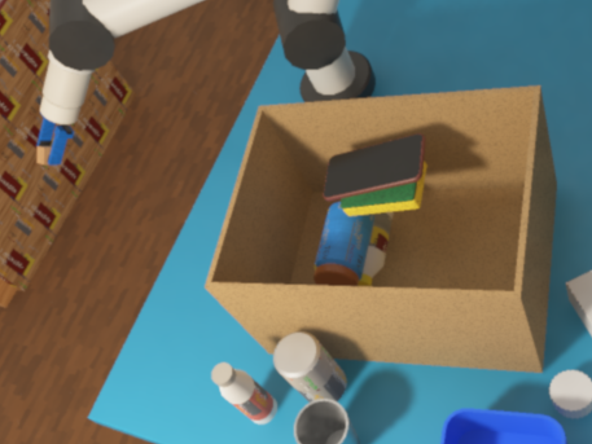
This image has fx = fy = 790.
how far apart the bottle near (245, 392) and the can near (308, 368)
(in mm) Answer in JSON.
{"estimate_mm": 102}

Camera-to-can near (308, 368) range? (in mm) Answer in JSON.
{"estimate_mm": 1022}

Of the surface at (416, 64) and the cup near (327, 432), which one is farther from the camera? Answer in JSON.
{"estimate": "surface at (416, 64)"}

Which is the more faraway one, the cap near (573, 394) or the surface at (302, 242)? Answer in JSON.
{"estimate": "surface at (302, 242)"}

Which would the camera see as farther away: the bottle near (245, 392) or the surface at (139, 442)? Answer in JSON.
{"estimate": "surface at (139, 442)"}

